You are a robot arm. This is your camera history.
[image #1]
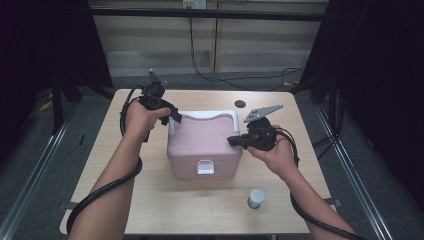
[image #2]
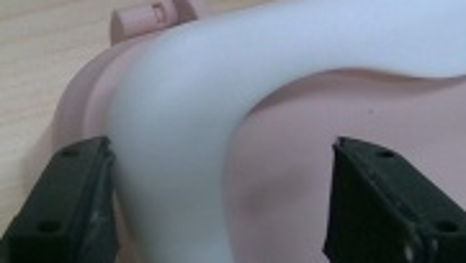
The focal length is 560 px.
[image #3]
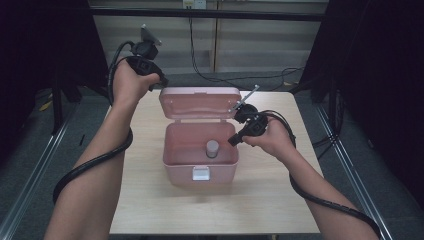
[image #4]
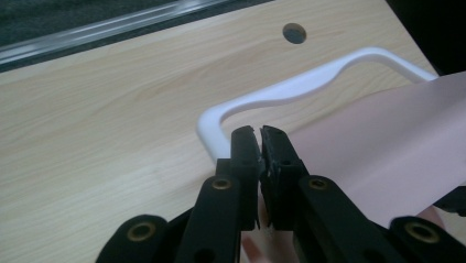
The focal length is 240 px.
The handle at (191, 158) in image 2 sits 9.5cm from the camera.
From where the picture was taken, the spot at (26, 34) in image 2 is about 25.5cm away.
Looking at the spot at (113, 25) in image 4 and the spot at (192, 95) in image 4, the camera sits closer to the spot at (192, 95) in image 4.
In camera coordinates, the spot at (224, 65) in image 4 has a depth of 42.3cm.
